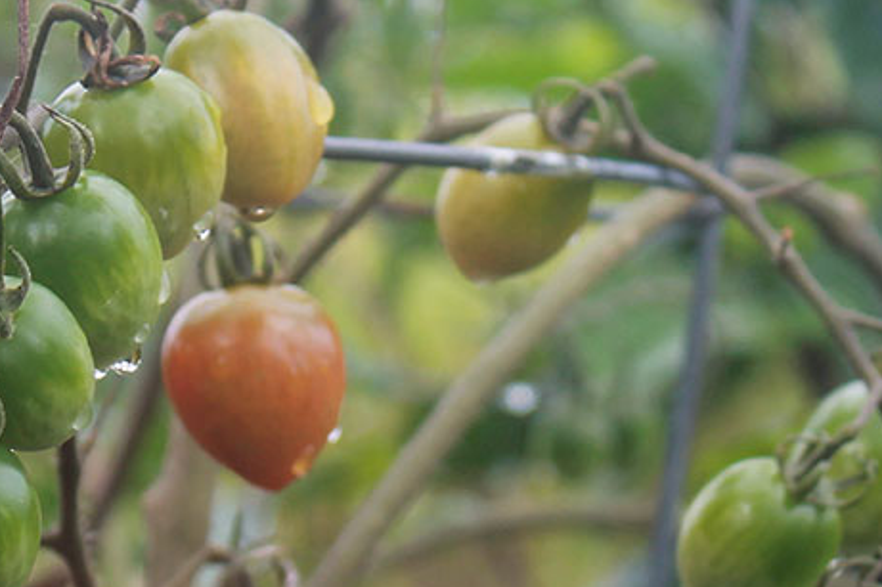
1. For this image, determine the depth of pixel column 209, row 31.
Approx. 17.3 in
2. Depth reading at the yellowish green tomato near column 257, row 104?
Approx. 17.0 in
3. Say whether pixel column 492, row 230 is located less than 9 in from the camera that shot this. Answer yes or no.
No
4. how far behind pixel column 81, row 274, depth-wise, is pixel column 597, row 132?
Approx. 4.7 in
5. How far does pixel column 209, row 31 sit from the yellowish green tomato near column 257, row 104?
Approx. 0.7 in
